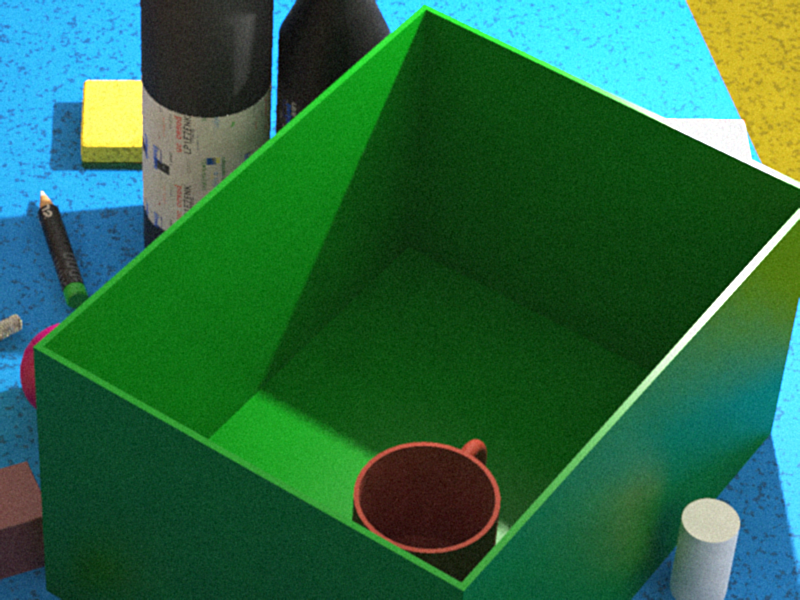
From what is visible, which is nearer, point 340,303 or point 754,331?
point 754,331

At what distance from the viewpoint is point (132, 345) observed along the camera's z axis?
5.785ft

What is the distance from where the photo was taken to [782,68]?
3.69m

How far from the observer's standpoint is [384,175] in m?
1.97

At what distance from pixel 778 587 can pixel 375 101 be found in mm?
411

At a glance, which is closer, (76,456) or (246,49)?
(76,456)

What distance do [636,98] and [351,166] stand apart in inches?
13.88

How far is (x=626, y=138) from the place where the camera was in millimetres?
1864

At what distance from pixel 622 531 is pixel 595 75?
0.55 m

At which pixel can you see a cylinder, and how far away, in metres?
[704, 551], 1.799 metres

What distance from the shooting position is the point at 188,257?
1774 millimetres

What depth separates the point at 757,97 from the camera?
3.65 m

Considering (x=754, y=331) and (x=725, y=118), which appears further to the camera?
(x=725, y=118)

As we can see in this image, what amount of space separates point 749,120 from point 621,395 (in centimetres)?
170.0

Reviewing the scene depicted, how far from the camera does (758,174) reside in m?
1.81

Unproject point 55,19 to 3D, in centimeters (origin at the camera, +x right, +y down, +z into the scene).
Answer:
(-26.5, -21.6, 222.2)

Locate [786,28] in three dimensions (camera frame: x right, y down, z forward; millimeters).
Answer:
(501, -352, 3749)

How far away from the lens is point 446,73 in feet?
6.33
